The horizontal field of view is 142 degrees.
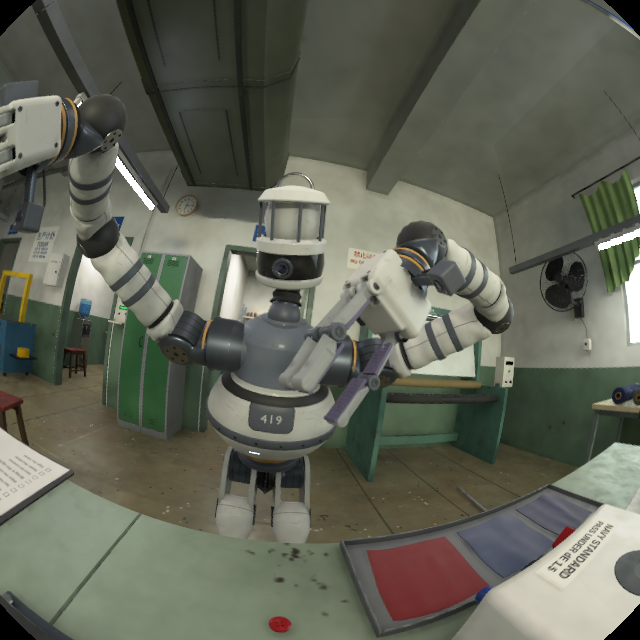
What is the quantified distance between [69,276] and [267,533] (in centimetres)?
384.4

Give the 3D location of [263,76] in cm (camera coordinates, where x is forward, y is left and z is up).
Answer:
(95.1, 31.3, 135.0)

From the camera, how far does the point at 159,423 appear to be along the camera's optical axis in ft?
6.482

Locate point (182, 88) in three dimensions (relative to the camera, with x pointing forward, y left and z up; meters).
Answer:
(0.954, 0.839, 1.412)

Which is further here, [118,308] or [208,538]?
[118,308]

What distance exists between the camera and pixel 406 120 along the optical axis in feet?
6.046

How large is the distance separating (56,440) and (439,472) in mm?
3386

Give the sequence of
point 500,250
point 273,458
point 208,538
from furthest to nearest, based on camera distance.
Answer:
point 500,250 > point 273,458 > point 208,538

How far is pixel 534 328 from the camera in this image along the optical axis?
257.8cm

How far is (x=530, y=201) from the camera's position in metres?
2.608

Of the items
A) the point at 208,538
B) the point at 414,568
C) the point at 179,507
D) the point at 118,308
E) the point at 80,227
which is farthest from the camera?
the point at 118,308

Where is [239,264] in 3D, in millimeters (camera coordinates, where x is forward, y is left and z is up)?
(4650, 1526, 1052)

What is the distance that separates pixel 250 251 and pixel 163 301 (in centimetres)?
247.8

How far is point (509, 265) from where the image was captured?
3.132 m

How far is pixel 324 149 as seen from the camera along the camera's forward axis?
2.836m

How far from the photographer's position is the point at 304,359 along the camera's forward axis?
0.208 metres

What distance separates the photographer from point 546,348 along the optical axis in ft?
7.654

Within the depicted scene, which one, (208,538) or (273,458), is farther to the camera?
(273,458)

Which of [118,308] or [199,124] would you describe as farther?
[118,308]

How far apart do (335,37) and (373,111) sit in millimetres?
982

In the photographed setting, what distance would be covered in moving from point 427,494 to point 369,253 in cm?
260.5

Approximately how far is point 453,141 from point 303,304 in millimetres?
2705

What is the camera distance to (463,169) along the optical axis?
104.59 inches
